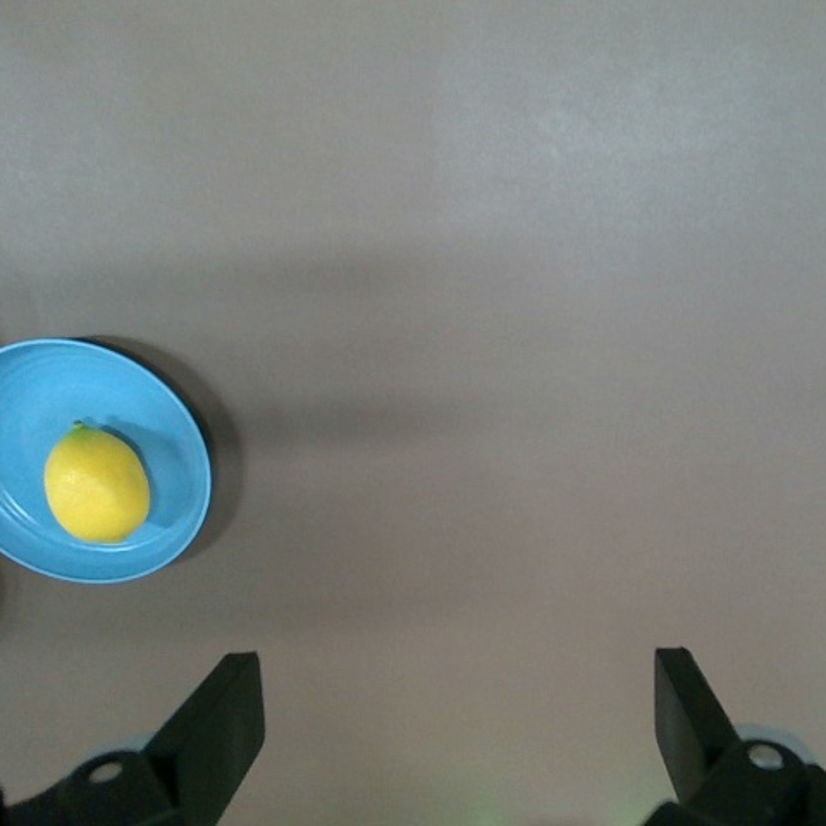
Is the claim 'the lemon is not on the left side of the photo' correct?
no
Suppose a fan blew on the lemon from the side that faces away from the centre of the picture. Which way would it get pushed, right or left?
right
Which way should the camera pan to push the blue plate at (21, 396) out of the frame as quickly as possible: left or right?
right
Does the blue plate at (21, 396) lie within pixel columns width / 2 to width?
no
